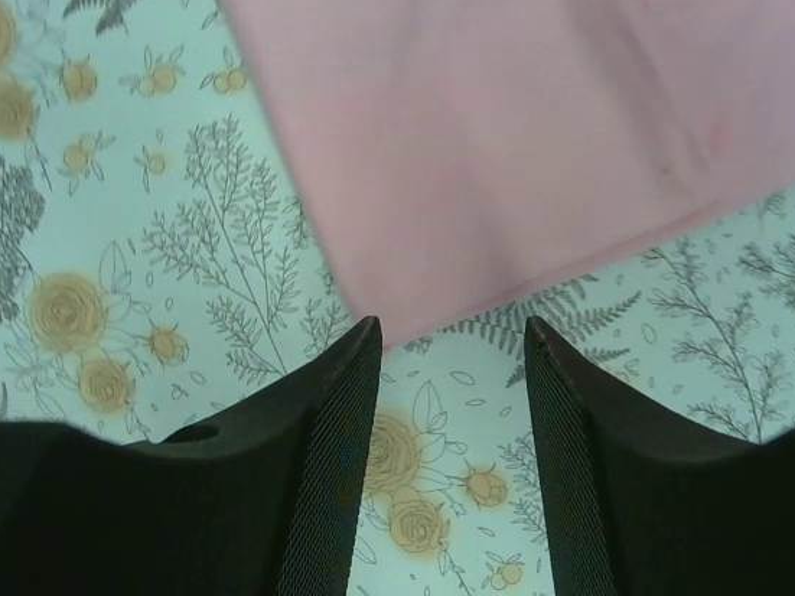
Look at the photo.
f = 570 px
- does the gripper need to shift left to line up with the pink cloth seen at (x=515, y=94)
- No.
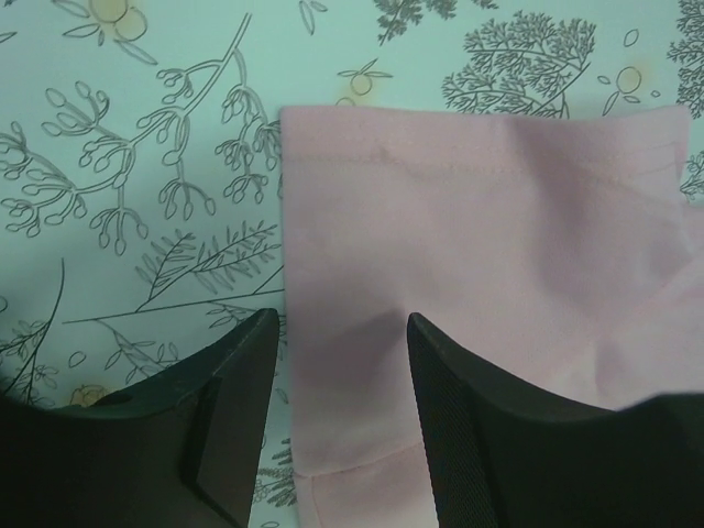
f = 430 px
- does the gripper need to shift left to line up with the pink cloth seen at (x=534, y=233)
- No.
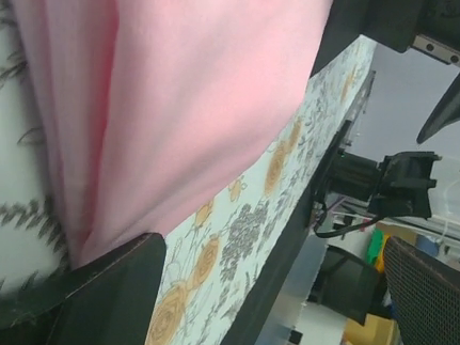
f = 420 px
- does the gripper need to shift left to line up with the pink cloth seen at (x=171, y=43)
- Yes.
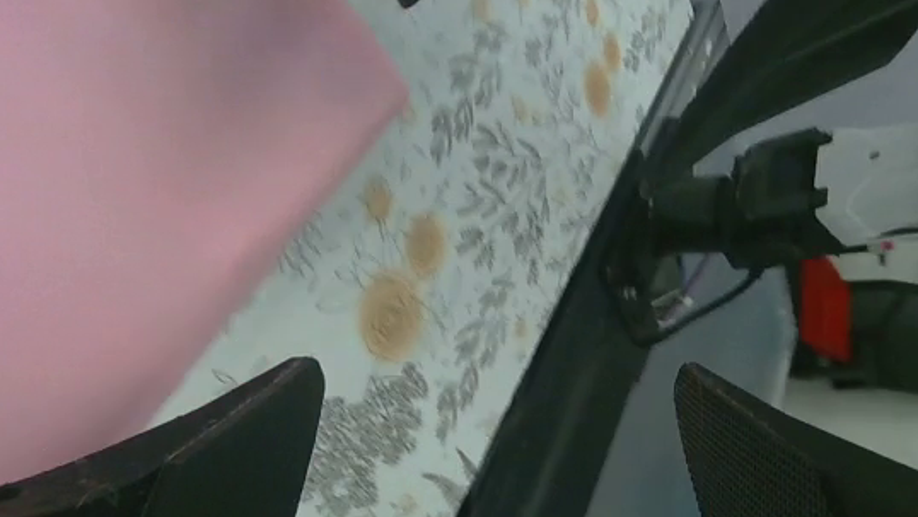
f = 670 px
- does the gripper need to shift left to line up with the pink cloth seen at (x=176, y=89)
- Yes.
